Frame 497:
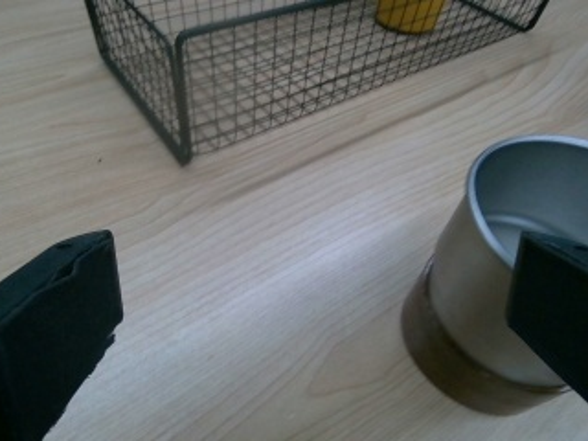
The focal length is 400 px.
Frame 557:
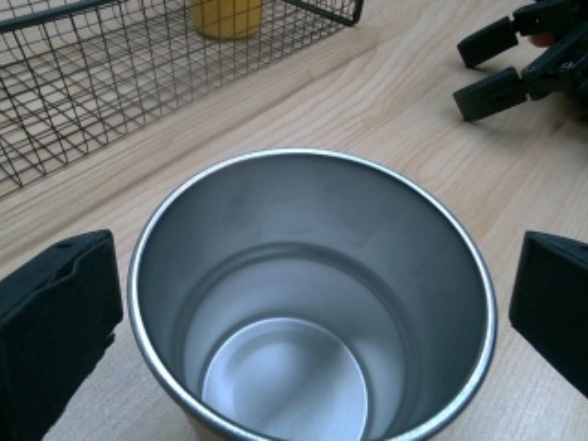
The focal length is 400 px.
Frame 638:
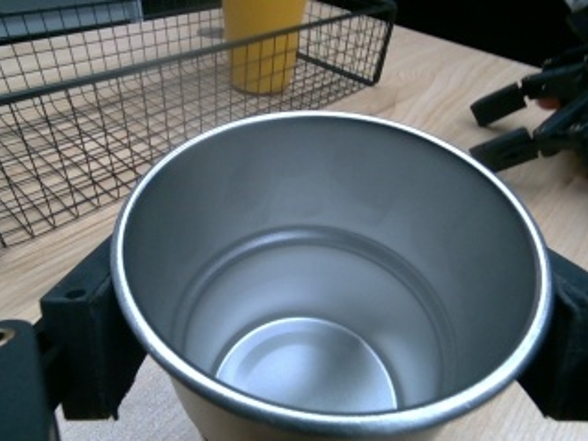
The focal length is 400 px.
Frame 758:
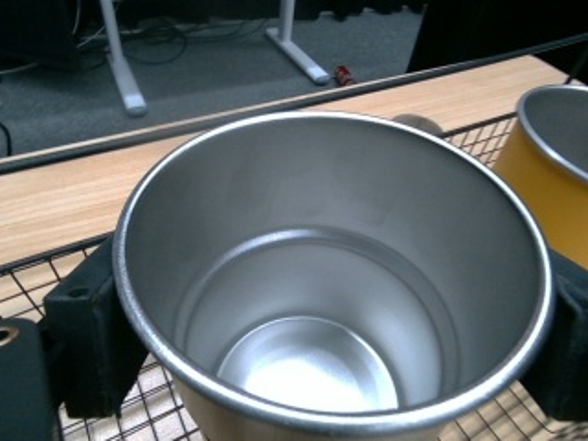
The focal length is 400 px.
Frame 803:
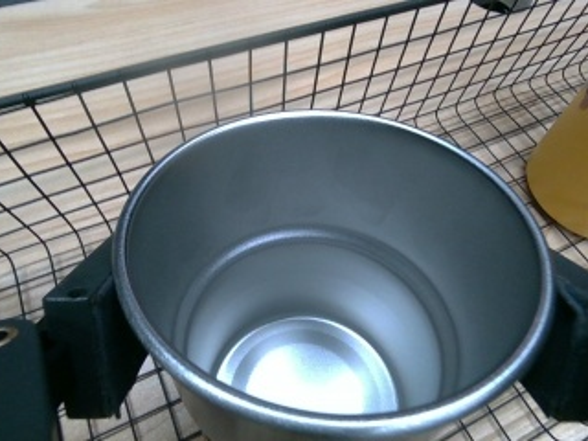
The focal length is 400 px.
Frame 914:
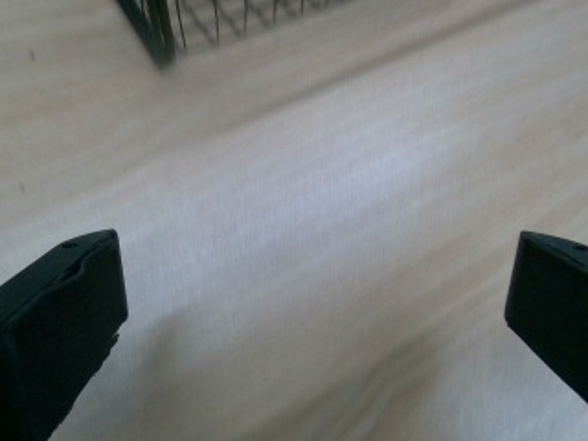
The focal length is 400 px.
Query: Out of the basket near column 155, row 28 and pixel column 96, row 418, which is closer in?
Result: pixel column 96, row 418
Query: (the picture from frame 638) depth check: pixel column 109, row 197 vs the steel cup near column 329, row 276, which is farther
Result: pixel column 109, row 197
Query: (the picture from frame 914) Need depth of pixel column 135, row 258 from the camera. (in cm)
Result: 11.6
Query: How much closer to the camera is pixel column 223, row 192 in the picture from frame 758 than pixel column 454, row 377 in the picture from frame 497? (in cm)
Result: 6.4
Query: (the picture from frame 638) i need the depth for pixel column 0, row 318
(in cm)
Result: 17.5
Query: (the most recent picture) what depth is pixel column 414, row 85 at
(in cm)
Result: 15.7
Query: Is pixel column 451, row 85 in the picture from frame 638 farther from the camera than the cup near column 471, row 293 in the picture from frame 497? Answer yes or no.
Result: yes
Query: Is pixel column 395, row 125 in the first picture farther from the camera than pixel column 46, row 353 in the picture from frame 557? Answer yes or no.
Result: yes
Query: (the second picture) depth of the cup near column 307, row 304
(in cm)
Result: 15.8
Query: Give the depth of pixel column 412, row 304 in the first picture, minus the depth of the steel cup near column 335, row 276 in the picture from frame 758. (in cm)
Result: 4.6
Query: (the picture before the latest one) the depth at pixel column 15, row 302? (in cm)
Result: 14.7
